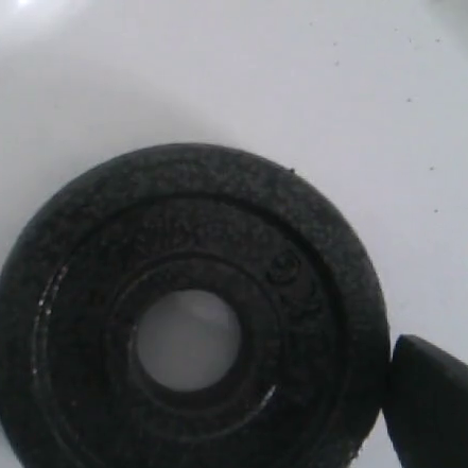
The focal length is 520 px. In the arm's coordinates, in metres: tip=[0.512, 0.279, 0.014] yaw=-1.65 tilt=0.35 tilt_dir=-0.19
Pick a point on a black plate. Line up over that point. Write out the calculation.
Black plate: at (75, 318)
Going straight down, the gripper lands at: (165, 360)
Gap right in the picture ≈ -0.021 m
Gap up in the picture ≈ 0.012 m
Picture right, in the arm's axes = (cos(yaw), sin(yaw)) = (cos(-1.65), sin(-1.65)) = (-0.079, -0.997)
Picture up, in the arm's axes = (-sin(yaw), cos(yaw)) = (0.997, -0.079)
Move = gap right × picture right + gap up × picture up = -0.021 × (-0.079, -0.997) + 0.012 × (0.997, -0.079) = (0.014, 0.020) m
Goal = tip + move = (0.512, 0.279) + (0.014, 0.020) = (0.526, 0.299) m
Distance to move = √(0.014² + 0.020²) = 0.024 m
Lined up before moving (within 0.02 m)? 0.024 ≥ 0.02, so no
